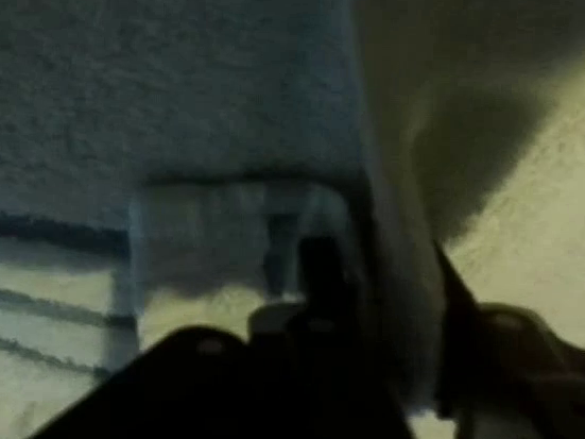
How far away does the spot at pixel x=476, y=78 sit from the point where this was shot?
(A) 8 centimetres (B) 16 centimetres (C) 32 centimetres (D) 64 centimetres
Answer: B
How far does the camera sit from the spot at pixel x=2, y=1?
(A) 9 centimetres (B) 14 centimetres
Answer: B
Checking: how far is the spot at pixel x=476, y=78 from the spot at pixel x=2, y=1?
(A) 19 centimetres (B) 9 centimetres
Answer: B
